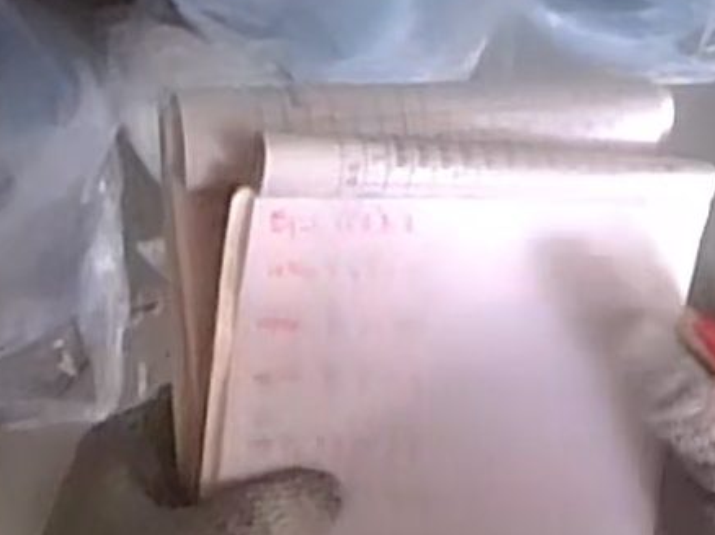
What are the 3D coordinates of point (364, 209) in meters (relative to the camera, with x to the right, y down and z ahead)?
(0.002, -0.015, 0.330)

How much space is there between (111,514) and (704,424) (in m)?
0.169

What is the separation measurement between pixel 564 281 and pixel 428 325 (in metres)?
0.042

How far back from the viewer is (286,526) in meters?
0.343

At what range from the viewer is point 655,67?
1414mm

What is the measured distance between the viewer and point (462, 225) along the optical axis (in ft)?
1.113

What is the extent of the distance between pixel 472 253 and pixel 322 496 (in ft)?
0.265

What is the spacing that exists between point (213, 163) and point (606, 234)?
11.5 centimetres

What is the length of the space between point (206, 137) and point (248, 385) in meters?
0.071

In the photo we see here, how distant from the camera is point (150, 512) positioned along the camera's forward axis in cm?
34.8

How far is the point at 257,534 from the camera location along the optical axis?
336 millimetres

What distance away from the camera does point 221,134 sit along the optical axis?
31.7 cm

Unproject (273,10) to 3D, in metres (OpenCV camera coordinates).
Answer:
(-0.067, -0.208, 1.012)

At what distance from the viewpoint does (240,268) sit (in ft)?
1.072

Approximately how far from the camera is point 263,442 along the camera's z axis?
1.141ft

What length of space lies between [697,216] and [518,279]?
57 millimetres

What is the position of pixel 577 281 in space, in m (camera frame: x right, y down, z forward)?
(0.065, 0.004, 0.356)

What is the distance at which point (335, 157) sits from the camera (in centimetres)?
30.9
